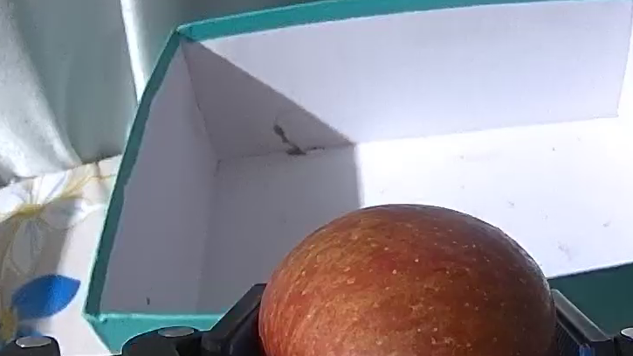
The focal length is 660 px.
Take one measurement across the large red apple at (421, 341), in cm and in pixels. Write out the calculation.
True span ≈ 5.1 cm
Endpoints: (262, 344), (556, 340)
Span in pixels = √((556 - 262)² + (344 - 340)²) = 294 px
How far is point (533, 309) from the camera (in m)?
0.106
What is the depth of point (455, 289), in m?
0.101
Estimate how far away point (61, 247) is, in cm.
38.6
